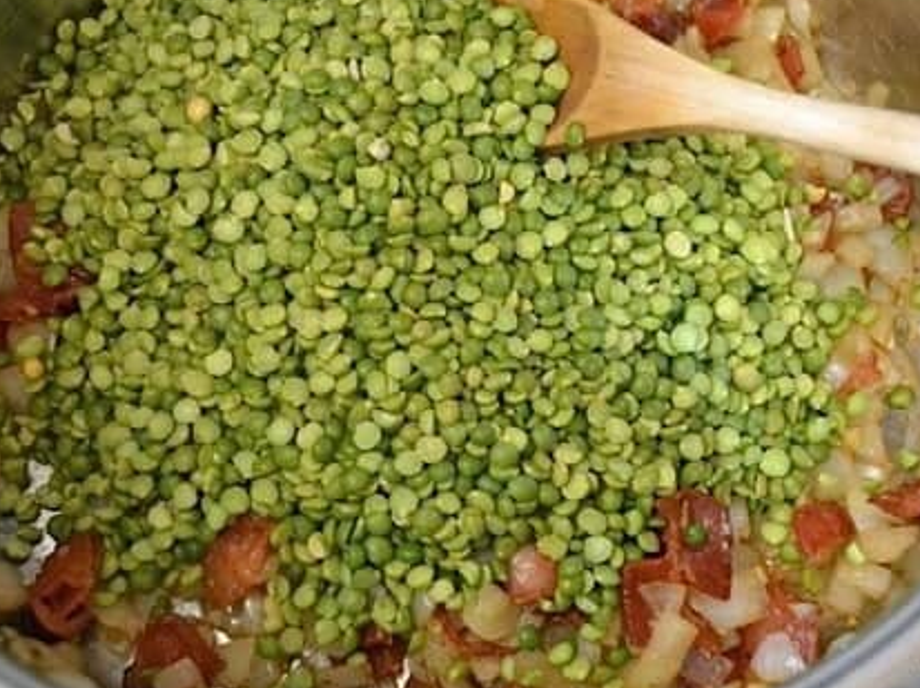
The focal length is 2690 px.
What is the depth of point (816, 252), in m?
0.601
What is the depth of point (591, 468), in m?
0.573
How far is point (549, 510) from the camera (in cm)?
57.4
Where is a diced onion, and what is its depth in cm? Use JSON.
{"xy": [660, 655], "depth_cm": 56.2}
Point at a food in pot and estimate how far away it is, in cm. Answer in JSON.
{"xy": [419, 348], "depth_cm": 57.7}
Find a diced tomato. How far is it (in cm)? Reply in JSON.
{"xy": [709, 546], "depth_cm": 57.1}
